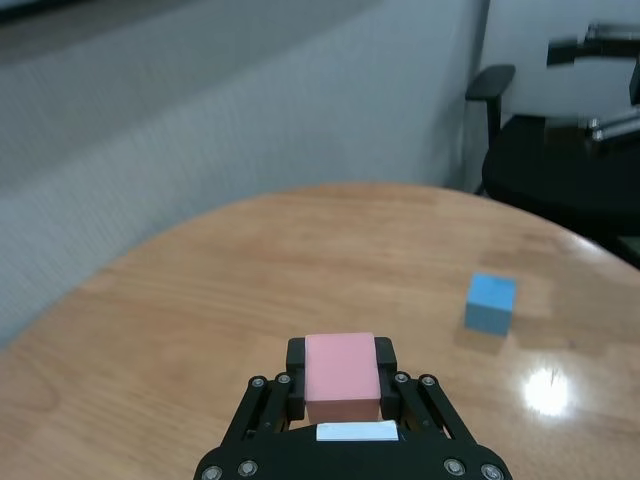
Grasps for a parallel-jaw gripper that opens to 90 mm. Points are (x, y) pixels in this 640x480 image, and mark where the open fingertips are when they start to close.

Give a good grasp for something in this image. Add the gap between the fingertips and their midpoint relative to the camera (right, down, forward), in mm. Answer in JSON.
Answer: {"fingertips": [[453, 303], [527, 320]], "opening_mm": 52, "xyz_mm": [131, 51, 295]}

